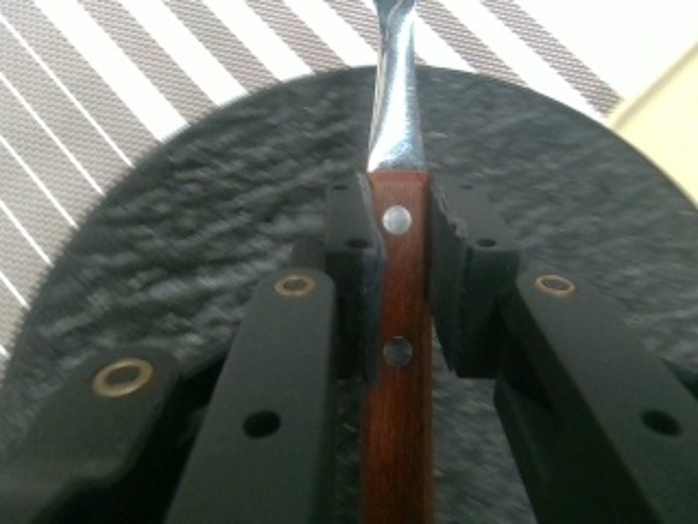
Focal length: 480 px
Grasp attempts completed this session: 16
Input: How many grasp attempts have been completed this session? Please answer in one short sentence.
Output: A total of 16 grasp attempts have been completed this session.
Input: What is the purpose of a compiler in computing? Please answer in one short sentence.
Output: A compiler translates source code into another form, such as machine code, that a computer can execute.
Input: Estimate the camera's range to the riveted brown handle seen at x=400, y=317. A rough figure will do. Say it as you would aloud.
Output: Ten centimetres
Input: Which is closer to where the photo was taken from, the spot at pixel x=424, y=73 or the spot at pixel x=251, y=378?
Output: The spot at pixel x=251, y=378
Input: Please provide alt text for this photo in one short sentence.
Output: A black gripper closes around the brown handle of a metal utensil above a dark, round surface.
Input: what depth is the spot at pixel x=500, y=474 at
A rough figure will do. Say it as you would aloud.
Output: Thirteen centimetres
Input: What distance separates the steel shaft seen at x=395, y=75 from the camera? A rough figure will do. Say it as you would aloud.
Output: Eleven centimetres
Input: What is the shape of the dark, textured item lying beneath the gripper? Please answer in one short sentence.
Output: The dark, textured item appears to be round.
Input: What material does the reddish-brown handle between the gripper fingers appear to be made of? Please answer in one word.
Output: Wood
